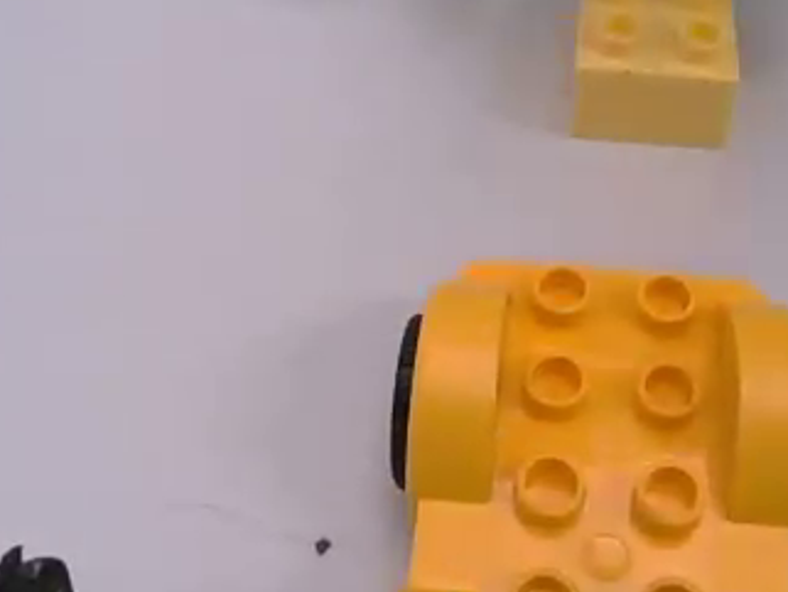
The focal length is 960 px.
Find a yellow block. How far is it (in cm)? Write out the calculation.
Pixel: (654, 35)
Edge pixels: (579, 49), (738, 60)
Size in the image = sqrt((738 - 579)^2 + (60 - 49)^2) = 159 px
Physical size: about 3.2 cm
Depth = focal length * physical size / size in the image = 960 * 3.2 / 159 = 19.3 cm
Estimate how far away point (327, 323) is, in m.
0.17
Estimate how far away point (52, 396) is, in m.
0.16
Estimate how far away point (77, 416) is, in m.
0.16
